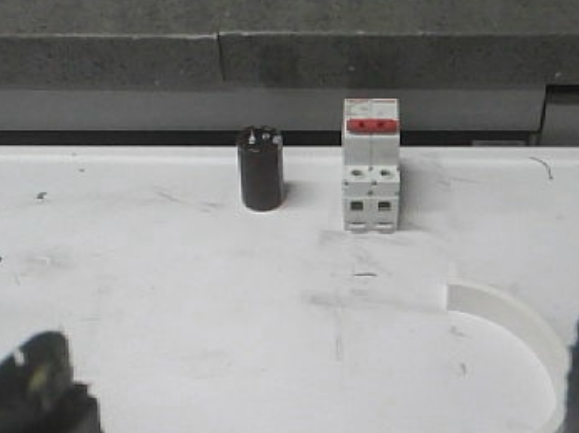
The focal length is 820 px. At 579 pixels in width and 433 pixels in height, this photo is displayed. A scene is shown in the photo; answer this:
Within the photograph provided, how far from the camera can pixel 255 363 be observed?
0.458 metres

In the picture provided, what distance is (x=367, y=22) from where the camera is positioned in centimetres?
55.3

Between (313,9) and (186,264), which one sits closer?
(186,264)

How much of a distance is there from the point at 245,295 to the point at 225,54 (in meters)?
0.171

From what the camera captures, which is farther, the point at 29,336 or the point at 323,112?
the point at 323,112

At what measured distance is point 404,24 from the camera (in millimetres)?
548

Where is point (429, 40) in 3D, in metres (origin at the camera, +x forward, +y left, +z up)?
(0.539, -0.093, 0.117)

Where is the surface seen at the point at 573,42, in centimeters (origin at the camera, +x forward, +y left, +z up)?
(53.0, -18.5, 11.4)

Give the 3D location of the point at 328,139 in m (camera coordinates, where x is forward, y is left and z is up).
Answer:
(0.615, -0.030, 0.058)

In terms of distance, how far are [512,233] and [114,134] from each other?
11.84 inches

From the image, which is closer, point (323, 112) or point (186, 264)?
point (186, 264)

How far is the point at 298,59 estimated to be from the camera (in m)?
0.558

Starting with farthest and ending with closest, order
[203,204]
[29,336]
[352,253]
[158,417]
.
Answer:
1. [203,204]
2. [352,253]
3. [29,336]
4. [158,417]

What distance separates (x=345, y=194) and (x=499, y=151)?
0.146 m

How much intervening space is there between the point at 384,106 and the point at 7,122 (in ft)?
0.957

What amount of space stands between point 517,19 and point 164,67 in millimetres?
244

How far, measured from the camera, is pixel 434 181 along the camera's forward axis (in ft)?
1.871

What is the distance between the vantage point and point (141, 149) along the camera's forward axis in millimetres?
618

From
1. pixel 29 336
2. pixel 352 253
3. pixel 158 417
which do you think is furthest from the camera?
pixel 352 253

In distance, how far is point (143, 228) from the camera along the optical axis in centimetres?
54.9

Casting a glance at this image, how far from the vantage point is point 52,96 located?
1.979ft

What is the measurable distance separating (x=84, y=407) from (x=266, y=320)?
0.368 meters

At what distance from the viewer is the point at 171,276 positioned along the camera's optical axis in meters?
0.512
